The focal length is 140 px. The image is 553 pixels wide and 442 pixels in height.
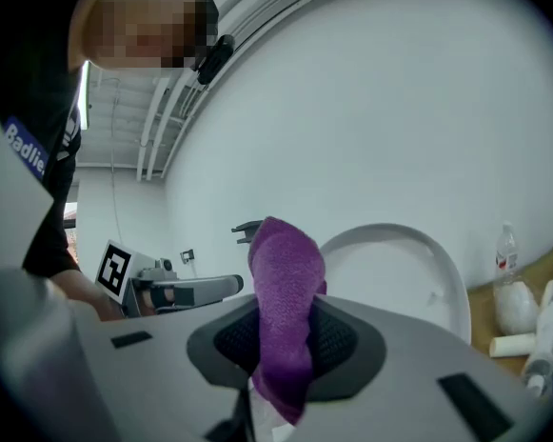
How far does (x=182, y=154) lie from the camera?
5.121 ft

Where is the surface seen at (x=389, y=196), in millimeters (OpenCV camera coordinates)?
(374, -83, 394)

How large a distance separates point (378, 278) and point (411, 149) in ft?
1.433

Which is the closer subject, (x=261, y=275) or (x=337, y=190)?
(x=261, y=275)

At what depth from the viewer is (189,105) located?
1.199 m

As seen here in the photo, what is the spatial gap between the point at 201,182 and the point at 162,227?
1634 mm

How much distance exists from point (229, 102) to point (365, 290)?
1363 millimetres

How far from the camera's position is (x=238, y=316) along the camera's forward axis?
68mm

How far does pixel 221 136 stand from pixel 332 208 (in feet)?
3.201

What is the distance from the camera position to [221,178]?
38.29 inches

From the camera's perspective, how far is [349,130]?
0.452 m

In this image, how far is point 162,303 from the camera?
12.0 cm

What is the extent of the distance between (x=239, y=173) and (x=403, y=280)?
89.0 centimetres

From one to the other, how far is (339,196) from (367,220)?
0.441ft

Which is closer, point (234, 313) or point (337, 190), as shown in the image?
point (234, 313)

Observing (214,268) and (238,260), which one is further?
(214,268)

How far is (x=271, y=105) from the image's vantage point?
0.665 meters

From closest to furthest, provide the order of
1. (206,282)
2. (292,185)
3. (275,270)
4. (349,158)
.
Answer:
(275,270)
(206,282)
(349,158)
(292,185)

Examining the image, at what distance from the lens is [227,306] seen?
0.079 meters

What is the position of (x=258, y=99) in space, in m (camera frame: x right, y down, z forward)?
(-0.119, -0.737, 0.724)

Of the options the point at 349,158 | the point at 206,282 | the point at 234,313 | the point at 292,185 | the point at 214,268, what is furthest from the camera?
the point at 214,268

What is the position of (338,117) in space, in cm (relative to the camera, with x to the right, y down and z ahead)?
(24.0, -41.4, 47.1)

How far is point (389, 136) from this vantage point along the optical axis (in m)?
0.370
